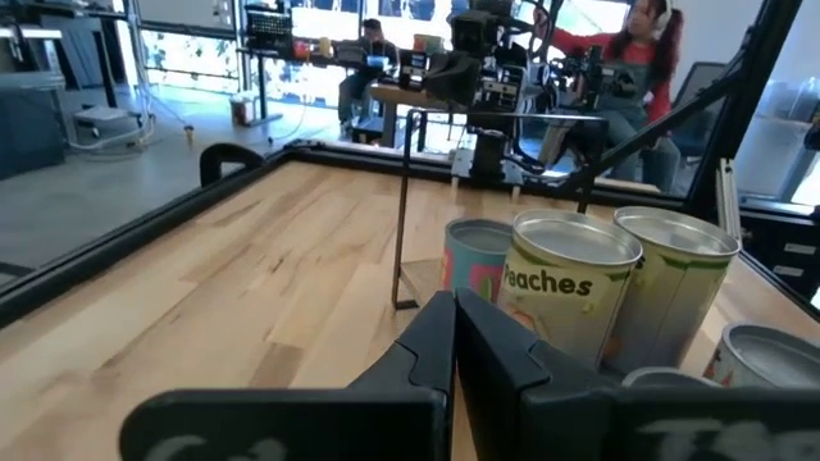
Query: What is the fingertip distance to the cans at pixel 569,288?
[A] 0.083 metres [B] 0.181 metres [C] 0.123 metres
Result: C
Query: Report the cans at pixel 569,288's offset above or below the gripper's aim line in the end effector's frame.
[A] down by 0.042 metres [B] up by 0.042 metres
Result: A
